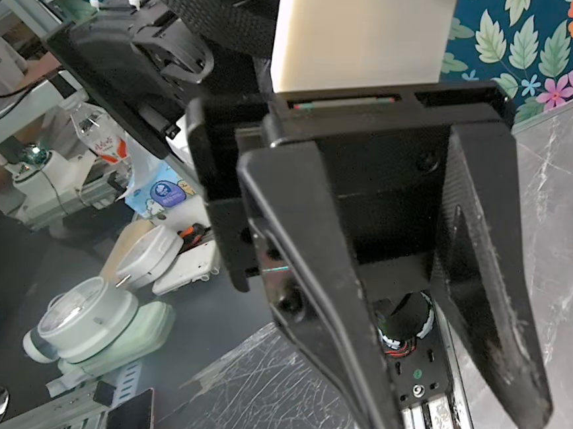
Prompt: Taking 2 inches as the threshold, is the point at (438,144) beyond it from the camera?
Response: Yes

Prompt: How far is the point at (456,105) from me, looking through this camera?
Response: 5.3 inches

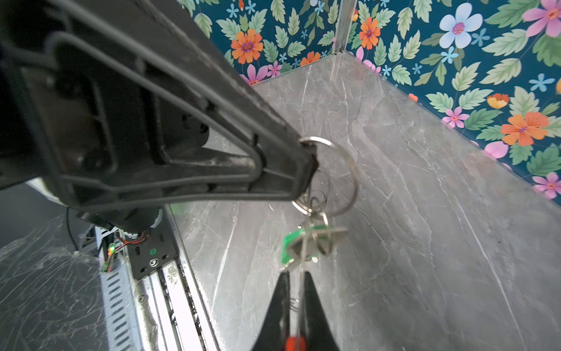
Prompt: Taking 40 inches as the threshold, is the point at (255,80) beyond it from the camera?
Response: No

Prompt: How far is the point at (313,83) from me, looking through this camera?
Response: 25.0 inches

